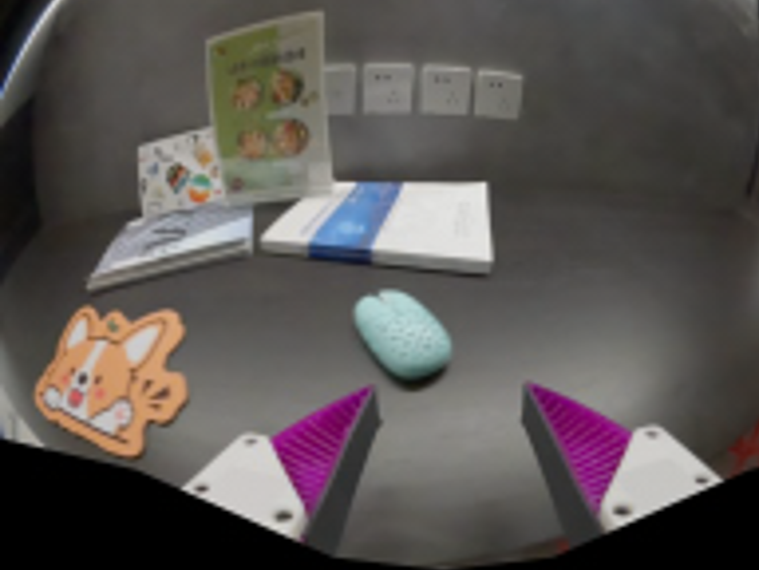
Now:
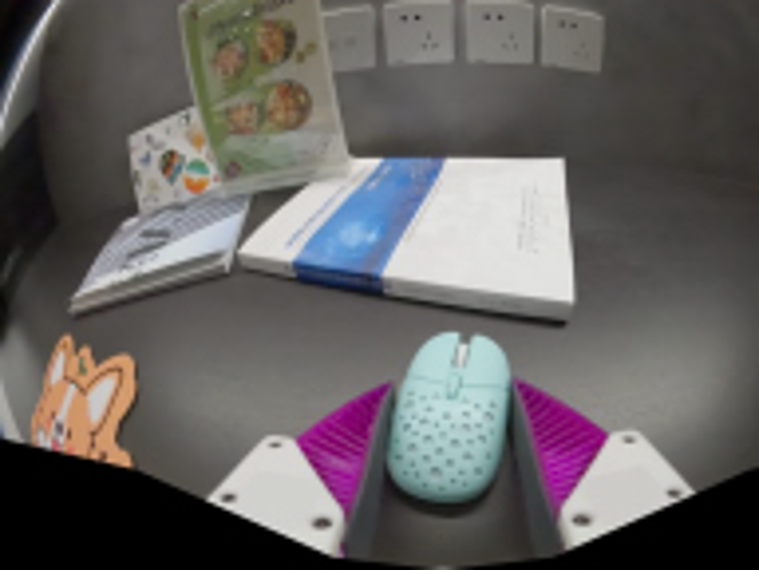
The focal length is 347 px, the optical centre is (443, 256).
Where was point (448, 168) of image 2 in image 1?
[406, 189]
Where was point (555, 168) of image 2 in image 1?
[480, 189]
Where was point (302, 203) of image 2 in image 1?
[303, 209]
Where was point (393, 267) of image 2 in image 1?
[378, 244]
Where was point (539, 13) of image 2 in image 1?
[475, 77]
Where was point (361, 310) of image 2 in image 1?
[358, 272]
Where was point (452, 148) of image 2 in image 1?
[407, 176]
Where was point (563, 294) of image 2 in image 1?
[485, 257]
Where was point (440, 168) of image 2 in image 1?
[400, 189]
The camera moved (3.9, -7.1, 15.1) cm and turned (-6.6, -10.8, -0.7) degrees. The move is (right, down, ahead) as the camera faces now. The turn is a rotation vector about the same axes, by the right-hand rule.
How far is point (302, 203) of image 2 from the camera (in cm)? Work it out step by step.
Match in image 1: (303, 209)
Lens distortion: too large to triangulate
Estimated depth ≈ 35.4 cm
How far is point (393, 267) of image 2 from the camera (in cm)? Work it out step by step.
Match in image 1: (378, 244)
Lens distortion: small
With the camera's turn undone = (378, 244) rotated by (6.6, 10.8, 0.7) degrees = (444, 204)
Shift in y = 204 − 267 = -63 px
Pixels from centre = 204 − 256 = -52 px
Depth = (focal length × move down − pixels from centre × move ahead) / shift = (347 × (-7.1) − (-52) × 15.1) / (-63) = (-2463.7 − (-785.2)) / (-63) = -1678.5 / (-63) = 26.6 cm
